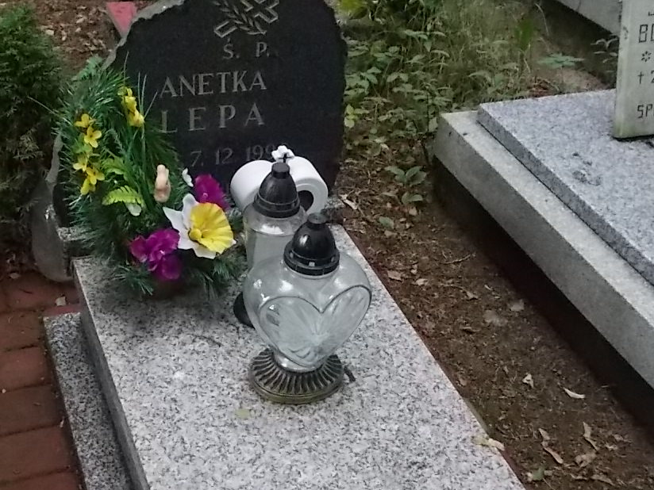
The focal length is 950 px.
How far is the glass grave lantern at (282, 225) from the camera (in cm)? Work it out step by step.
Edges: (286, 149), (246, 326)
Actual size ≈ 33.7 cm
Size in the image = √((286 - 246)² + (326 - 149)²) = 181 px
Distance from the camera = focal length × actual size / size in the image = 950 × 33.7 / 181 = 176.9 cm
